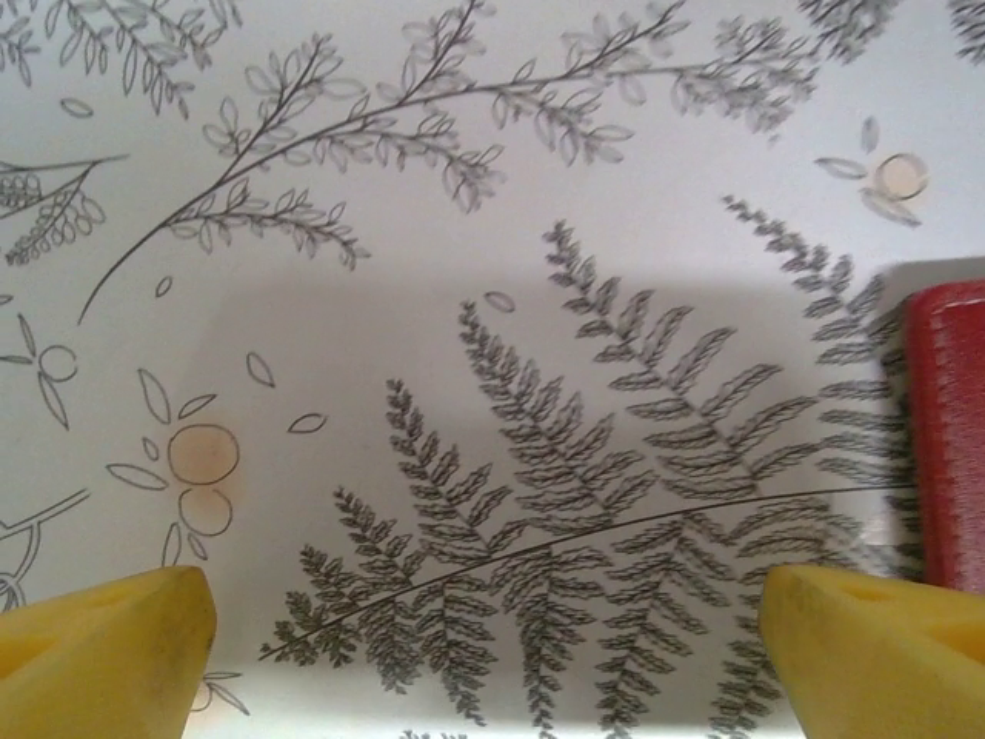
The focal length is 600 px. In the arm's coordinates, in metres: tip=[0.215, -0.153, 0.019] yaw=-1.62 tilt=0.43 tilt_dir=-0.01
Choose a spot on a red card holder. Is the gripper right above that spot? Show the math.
Red card holder: at (945, 314)
Spot straight below the gripper: (509, 569)
Gap right in the picture: about 0.067 m
Gap up in the picture: about 0.042 m
Picture right, in the arm's axes = (cos(yaw), sin(yaw)) = (cos(-1.62), sin(-1.62)) = (-0.049, -0.999)
Picture up, in the arm's axes = (-sin(yaw), cos(yaw)) = (0.999, -0.049)
Move = gap right * picture right + gap up * picture up = 0.067 * (-0.049, -0.999) + 0.042 * (0.999, -0.049) = (0.039, -0.069) m
Target = tip + move = (0.215, -0.153) + (0.039, -0.069) = (0.254, -0.222) m
Length of the move = sqrt(0.039^2 + (-0.069)^2) = 0.079 m
Lined up (within 0.02 m)? 0.079 >= 0.02, so no
